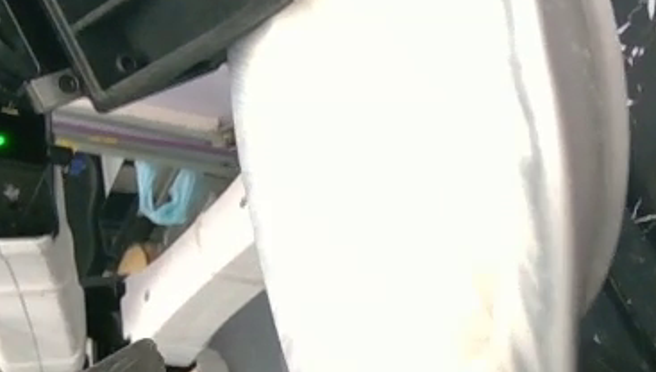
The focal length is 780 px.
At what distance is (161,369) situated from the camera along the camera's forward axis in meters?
0.14

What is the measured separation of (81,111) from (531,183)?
704 mm

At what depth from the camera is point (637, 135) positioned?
0.41 metres

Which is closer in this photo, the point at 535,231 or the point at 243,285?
the point at 535,231

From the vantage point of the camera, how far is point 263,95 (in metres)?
0.22

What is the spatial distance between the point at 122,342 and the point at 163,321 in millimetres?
65

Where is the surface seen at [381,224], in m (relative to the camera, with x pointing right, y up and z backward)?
(0.012, -0.009, -0.174)

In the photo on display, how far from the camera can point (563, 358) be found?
91 millimetres

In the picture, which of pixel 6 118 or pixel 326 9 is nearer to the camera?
pixel 326 9

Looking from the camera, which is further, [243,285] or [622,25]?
[243,285]

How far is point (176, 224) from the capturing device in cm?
82.0

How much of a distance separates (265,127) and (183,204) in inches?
24.28

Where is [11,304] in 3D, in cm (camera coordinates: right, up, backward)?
(-17.8, -6.8, -44.2)

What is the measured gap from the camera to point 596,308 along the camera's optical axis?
1.367 feet

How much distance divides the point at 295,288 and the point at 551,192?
128 mm

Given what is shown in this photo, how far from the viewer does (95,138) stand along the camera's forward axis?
0.75 meters

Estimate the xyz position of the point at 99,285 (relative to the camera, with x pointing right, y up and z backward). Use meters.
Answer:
(-0.168, -0.074, -0.577)

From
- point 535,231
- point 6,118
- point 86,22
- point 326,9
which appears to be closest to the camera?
point 535,231

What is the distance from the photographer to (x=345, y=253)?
186 millimetres

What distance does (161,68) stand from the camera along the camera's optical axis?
0.757 ft

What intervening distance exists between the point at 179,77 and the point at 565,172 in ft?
0.59

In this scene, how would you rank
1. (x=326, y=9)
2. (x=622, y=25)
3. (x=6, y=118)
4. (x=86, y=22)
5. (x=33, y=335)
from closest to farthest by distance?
(x=326, y=9), (x=86, y=22), (x=6, y=118), (x=622, y=25), (x=33, y=335)

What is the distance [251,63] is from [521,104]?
139 mm
